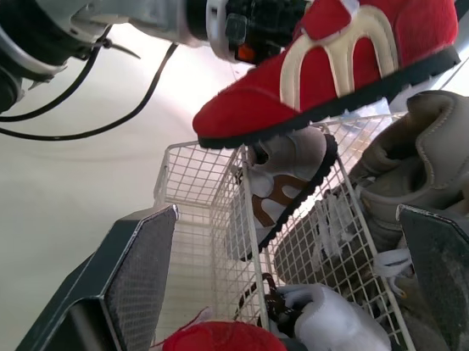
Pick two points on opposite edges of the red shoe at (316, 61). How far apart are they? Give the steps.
True size: about 12.1 cm
Endpoints: (221, 92), (456, 17)
Apparent size = sqrt((456 - 221)^2 + (92 - 17)^2) = 247 px
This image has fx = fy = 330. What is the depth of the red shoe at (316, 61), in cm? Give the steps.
Distance from the camera = focal length * true size / apparent size = 330 * 12.1 / 247 = 16.2 cm
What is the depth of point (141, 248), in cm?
7.3
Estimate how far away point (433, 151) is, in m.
0.167
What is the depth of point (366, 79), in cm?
15.4
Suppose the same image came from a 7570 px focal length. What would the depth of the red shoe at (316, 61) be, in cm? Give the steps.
Distance from the camera = focal length * true size / apparent size = 7570 * 12.1 / 247 = 370.8 cm
